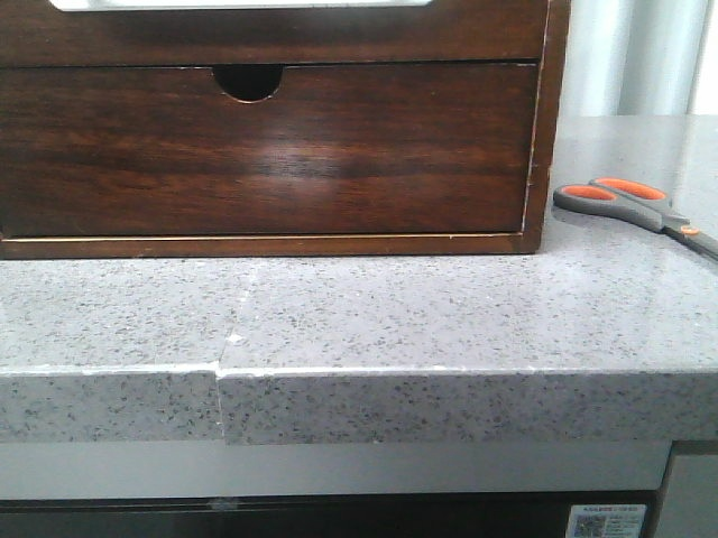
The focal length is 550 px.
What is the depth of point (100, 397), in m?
0.24
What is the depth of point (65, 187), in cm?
33.2
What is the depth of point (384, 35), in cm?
30.0
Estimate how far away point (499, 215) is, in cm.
33.7
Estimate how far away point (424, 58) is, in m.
0.30
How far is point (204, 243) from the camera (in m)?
0.34
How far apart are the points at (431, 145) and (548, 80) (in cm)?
7.3
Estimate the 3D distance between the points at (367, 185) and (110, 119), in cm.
15.3
